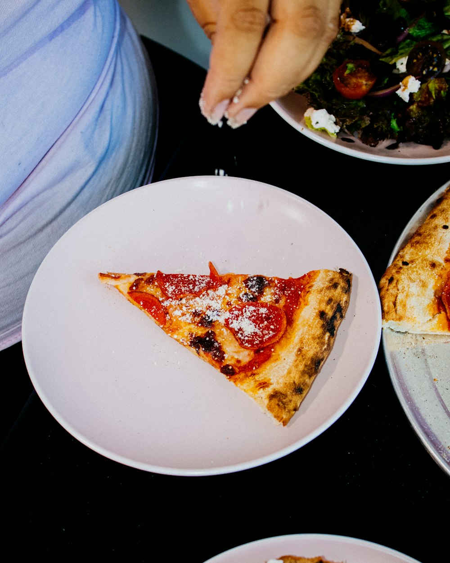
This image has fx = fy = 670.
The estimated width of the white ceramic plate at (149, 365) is 25.5 centimetres.
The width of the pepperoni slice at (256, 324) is 4.4 centimetres.
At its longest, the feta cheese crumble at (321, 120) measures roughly 3.1 centimetres.
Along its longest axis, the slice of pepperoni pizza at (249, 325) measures 17.5 centimetres.
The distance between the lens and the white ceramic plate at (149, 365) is 47.7 centimetres.
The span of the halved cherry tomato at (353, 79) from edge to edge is 3.3 centimetres.
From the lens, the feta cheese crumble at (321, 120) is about 54.2 centimetres away.
